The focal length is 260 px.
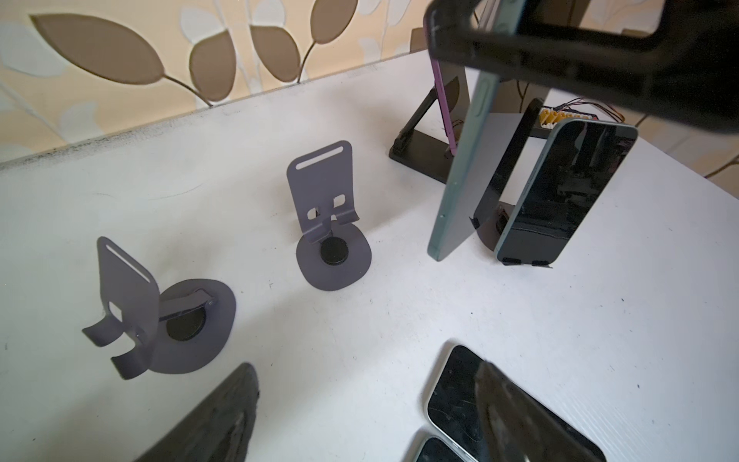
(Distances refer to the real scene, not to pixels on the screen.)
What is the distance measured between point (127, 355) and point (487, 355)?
0.303 m

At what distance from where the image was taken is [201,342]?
0.788 feet

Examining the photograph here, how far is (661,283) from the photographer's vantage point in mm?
314

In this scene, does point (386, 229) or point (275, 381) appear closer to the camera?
point (275, 381)

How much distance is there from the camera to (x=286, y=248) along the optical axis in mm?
299

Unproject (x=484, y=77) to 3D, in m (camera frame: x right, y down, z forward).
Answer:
(0.040, -0.049, 0.089)

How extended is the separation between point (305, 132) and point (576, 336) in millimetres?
425

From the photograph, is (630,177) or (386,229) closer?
(386,229)

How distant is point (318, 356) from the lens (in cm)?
24.4

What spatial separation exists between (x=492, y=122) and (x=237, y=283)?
0.271 metres

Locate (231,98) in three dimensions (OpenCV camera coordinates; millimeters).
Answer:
(-241, -216, 452)

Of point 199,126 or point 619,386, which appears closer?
point 619,386

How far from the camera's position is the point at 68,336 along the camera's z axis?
0.772 feet

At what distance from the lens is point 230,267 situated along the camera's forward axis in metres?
0.282

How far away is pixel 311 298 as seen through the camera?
272 mm

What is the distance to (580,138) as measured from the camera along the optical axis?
216 millimetres

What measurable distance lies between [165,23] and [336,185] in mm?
344

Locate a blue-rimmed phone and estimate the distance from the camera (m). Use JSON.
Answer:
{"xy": [568, 191], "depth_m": 0.244}
